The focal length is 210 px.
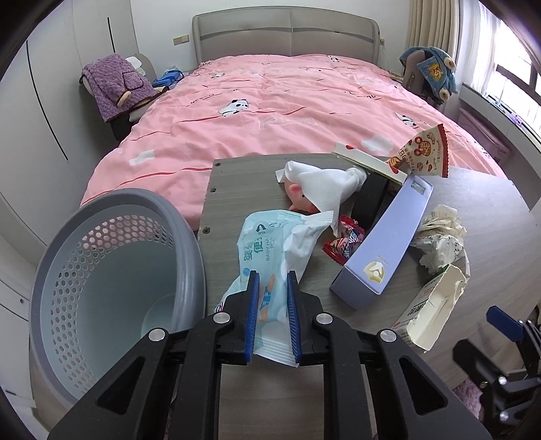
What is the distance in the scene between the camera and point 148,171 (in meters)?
0.37

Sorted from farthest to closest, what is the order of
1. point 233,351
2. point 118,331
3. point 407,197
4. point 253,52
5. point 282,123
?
point 253,52, point 282,123, point 118,331, point 407,197, point 233,351

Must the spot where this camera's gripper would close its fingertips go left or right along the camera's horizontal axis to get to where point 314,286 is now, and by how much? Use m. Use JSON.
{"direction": "right", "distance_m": 0.035}

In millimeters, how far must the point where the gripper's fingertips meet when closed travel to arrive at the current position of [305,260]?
28

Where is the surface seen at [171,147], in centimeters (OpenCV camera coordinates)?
(-22.9, -19.1, 41.3)

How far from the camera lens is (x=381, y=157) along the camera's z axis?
26.6cm

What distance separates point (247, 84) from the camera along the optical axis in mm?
716

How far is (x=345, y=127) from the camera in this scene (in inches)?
17.56

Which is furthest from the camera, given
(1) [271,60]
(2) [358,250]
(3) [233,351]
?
(1) [271,60]

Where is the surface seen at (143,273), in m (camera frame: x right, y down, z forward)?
(-0.220, 0.073, 0.304)

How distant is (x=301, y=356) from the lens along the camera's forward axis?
0.207 ft

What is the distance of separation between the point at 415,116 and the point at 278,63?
110.3 centimetres

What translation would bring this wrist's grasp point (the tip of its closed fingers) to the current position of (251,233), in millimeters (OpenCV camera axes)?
(-13, -33, 11)

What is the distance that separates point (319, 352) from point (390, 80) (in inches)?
71.31

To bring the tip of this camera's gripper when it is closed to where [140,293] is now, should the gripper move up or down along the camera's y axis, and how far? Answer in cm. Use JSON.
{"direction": "down", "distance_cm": 8.3}

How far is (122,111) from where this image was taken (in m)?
0.88

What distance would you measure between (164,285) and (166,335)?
1.074 ft

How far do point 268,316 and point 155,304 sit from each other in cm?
34.5

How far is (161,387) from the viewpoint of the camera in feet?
0.15

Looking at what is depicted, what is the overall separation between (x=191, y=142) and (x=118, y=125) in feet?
3.40

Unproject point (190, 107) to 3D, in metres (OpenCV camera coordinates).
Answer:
(-0.287, -0.439, 0.603)

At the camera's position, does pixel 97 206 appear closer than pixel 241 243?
No

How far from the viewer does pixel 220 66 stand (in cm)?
114.8

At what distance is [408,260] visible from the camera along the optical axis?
17.3cm

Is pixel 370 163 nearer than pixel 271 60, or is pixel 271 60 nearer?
pixel 370 163

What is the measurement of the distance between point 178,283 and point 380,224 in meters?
0.16

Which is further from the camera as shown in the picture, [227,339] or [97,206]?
[97,206]
